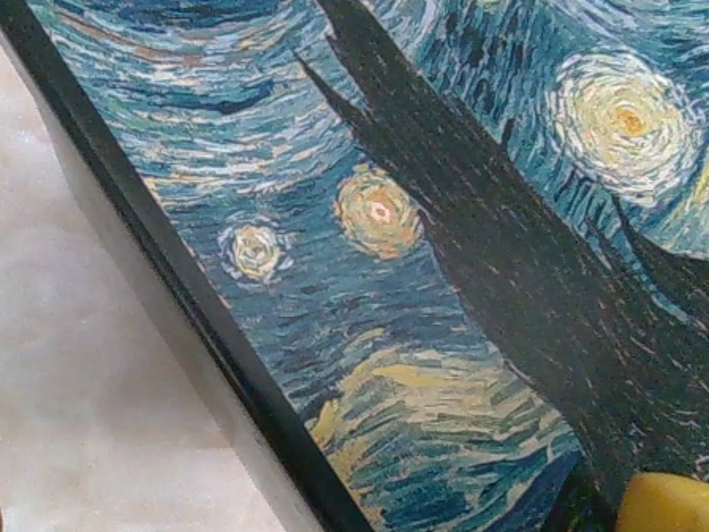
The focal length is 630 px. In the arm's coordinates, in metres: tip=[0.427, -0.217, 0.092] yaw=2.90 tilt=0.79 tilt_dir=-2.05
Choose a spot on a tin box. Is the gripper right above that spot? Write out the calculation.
Tin box: at (472, 209)
Going straight down, the gripper lands at: (308, 504)
Gap right in the picture ≈ 0.024 m
Gap up in the picture ≈ 0.045 m
Picture right, in the arm's axes = (cos(yaw), sin(yaw)) = (cos(2.90), sin(2.90)) = (-0.971, 0.239)
Picture up, in the arm's axes = (-sin(yaw), cos(yaw)) = (-0.239, -0.971)
Move = gap right × picture right + gap up × picture up = 0.024 × (-0.971, 0.239) + 0.045 × (-0.239, -0.971) = (-0.034, -0.038) m
New position = tip + move = (0.427, -0.217) + (-0.034, -0.038) = (0.393, -0.255) m
Length of the move = √((-0.034)² + (-0.038)²) = 0.051 m
Lined up (within 0.02 m)? 0.051 ≥ 0.02, so no
